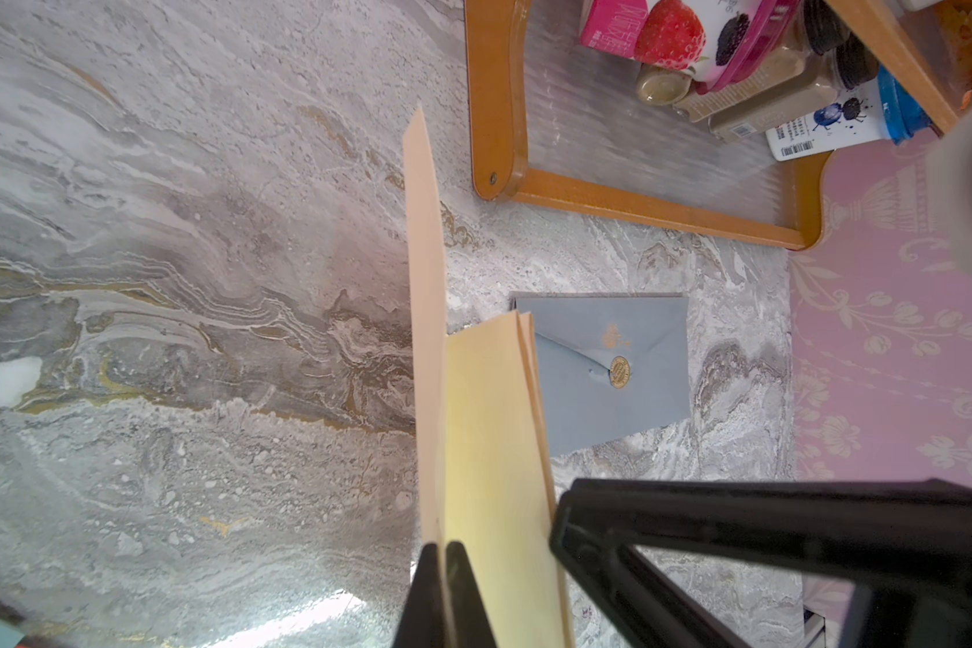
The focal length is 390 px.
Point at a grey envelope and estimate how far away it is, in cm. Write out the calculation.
Position in the image: (588, 330)
Edges: (601, 297), (605, 441)
Size in the image = √((605 − 601)² + (441 − 297)²) = 144 px
True size ≈ 11.0 cm
Depth = focal length × true size / size in the image = 390 × 11.0 / 144 = 29.8 cm
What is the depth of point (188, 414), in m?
0.172
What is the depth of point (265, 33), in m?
0.191
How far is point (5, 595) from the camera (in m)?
0.142
